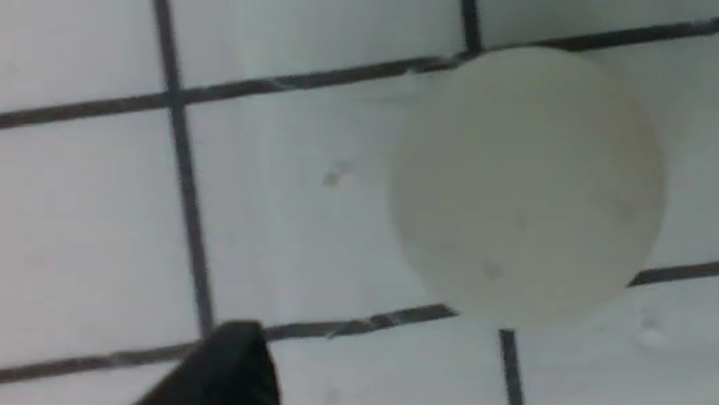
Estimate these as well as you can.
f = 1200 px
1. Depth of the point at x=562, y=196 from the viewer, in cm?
16.2 cm
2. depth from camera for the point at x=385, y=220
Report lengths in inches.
7.7 in
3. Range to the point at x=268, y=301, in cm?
19.8 cm
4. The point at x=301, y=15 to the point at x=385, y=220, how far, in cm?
3.5 cm
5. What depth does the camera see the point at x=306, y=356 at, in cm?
19.9 cm
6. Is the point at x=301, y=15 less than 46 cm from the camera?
Yep
